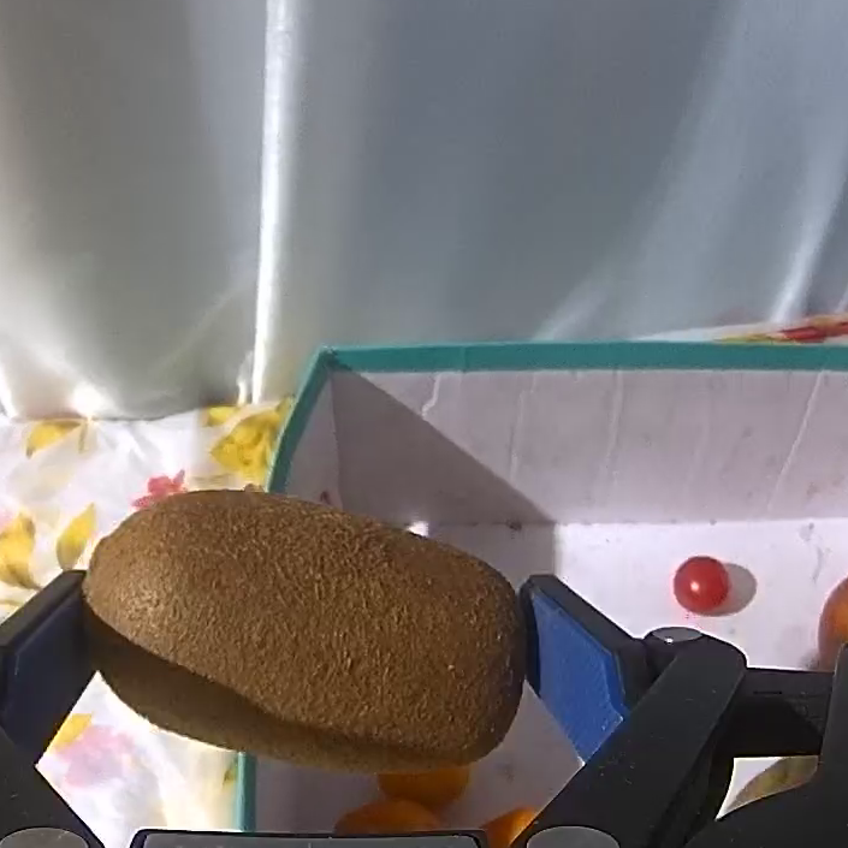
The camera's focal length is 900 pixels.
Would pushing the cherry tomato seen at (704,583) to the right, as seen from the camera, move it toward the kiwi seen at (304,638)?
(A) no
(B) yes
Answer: (A) no
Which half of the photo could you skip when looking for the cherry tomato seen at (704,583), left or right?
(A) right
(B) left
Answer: (B) left
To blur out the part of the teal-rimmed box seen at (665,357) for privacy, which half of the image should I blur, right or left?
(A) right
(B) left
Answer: (A) right
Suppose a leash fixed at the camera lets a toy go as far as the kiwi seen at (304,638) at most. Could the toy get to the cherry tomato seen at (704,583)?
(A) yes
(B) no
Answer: (B) no
